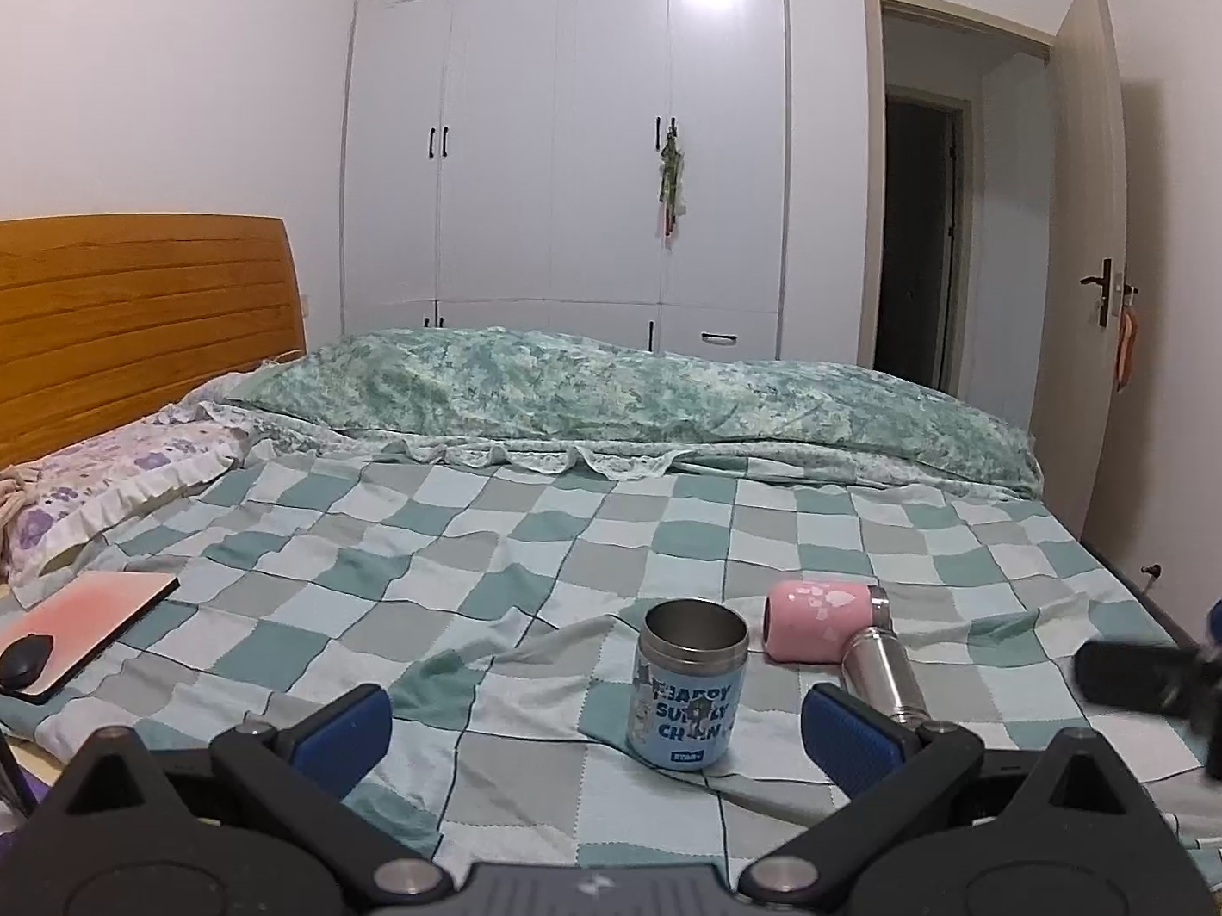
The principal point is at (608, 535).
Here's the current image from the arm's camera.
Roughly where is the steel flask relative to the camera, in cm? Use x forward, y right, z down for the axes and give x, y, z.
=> (49.1, 23.4, 11.9)
